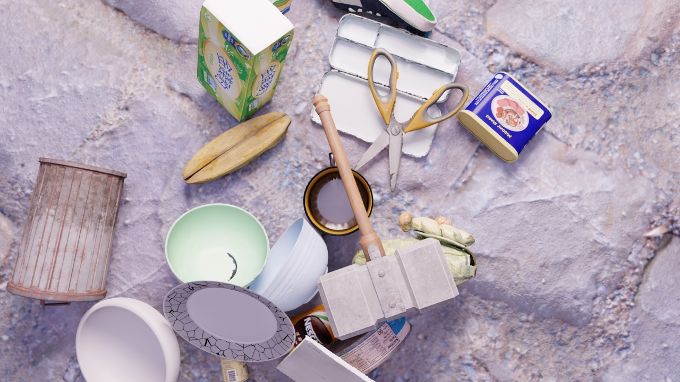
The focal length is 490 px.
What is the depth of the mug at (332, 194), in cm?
74.7
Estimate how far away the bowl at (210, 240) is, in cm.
74.1
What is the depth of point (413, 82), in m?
0.766
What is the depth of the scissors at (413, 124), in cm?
76.6
